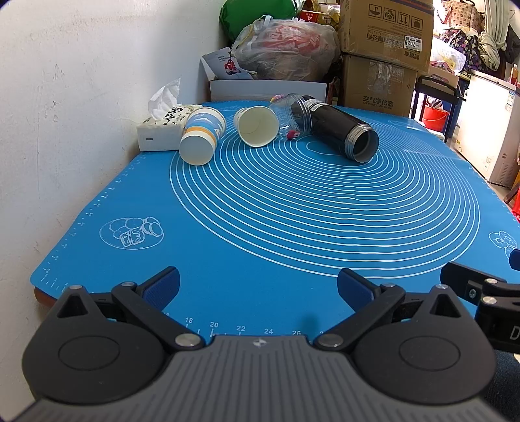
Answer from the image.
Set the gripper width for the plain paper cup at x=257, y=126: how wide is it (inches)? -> 2.7 inches
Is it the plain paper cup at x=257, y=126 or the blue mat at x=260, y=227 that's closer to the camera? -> the blue mat
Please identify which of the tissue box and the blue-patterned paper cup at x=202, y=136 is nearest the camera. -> the blue-patterned paper cup
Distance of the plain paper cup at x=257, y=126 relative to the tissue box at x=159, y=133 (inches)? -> 6.5 inches
